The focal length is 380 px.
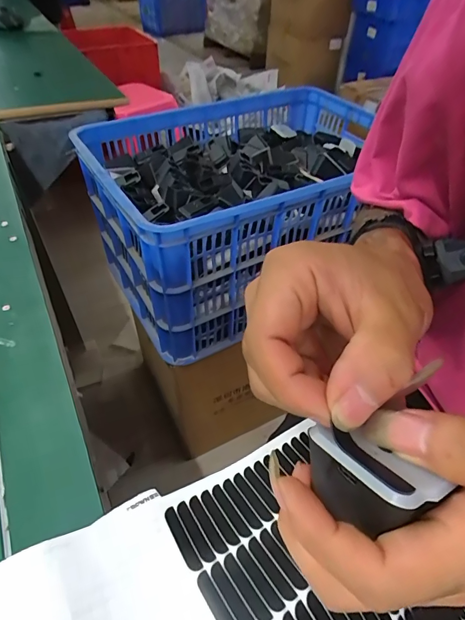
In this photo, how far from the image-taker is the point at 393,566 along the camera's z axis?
11.5 centimetres

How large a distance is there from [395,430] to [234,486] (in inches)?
6.04

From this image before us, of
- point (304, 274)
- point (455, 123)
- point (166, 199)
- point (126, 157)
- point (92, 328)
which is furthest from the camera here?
point (92, 328)

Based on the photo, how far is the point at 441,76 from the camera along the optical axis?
0.246m

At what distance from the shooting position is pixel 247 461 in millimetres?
278

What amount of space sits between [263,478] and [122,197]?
413 millimetres

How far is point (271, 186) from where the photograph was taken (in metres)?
0.640

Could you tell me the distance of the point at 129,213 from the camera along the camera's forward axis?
0.521 metres

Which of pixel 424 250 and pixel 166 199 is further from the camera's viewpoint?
pixel 166 199

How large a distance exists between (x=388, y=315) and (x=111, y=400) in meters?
1.065

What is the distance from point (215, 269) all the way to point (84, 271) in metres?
0.947

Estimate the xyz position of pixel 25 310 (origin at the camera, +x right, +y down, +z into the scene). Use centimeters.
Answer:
(-18.5, 0.0, 34.2)

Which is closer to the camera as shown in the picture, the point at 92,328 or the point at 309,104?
the point at 309,104

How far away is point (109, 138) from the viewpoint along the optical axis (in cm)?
74.4

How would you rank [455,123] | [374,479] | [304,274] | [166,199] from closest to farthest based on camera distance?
[374,479] < [304,274] < [455,123] < [166,199]

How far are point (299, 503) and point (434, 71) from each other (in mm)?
274

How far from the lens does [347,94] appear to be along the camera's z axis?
2178 millimetres

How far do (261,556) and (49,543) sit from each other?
0.117 meters

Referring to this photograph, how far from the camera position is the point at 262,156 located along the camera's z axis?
0.750m

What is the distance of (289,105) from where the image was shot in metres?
0.888

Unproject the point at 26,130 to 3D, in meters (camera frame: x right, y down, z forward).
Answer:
(-0.396, -0.345, 0.736)

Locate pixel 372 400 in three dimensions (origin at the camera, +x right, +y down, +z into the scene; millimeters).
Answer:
(51, 33, 140)
